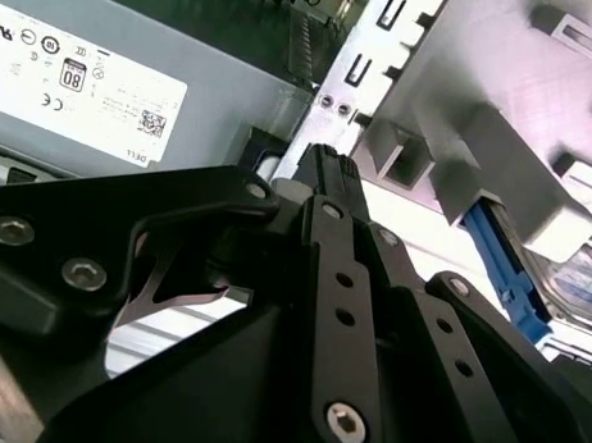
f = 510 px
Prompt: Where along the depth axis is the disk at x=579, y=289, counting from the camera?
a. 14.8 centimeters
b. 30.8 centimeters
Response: b.

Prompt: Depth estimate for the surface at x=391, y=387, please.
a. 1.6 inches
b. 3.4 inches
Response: b.

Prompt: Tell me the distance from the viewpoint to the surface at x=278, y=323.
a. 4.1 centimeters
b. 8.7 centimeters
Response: b.

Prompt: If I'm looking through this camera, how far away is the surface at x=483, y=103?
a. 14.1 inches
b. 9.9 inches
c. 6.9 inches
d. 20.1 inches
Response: a.

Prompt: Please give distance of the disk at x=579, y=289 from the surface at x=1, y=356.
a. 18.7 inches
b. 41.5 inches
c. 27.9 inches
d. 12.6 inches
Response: d.

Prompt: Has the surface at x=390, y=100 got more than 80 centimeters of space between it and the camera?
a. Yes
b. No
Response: b.

